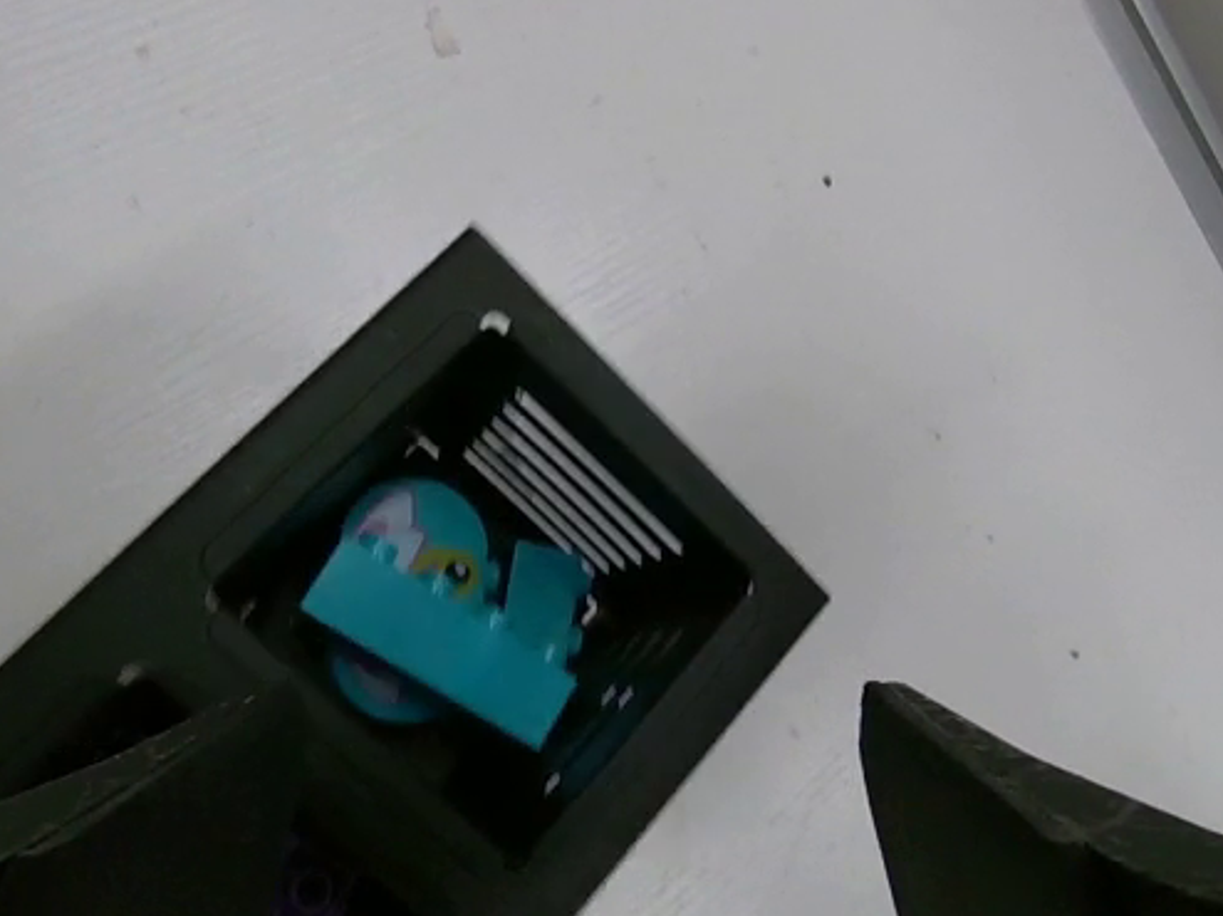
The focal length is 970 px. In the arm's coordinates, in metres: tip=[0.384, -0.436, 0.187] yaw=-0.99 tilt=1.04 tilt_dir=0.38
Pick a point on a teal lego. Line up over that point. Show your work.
Teal lego: at (446, 625)
Where the gripper would land: (483, 707)
Gap right in the picture ≈ -0.008 m
Gap up in the picture ≈ 0.019 m
Picture right, in the arm's axes = (cos(yaw), sin(yaw)) = (cos(-0.99), sin(-0.99)) = (0.549, -0.836)
Picture up, in the arm's axes = (-sin(yaw), cos(yaw)) = (0.836, 0.549)
Move = gap right × picture right + gap up × picture up = -0.008 × (0.549, -0.836) + 0.019 × (0.836, 0.549) = (0.011, 0.017) m
Target = tip + move = (0.384, -0.436) + (0.011, 0.017) = (0.395, -0.419) m
Length of the move = √(0.011² + 0.017²) = 0.02025 m
Lined up to begin with (within 0.02 m)? 0.02025 ≥ 0.02, so no
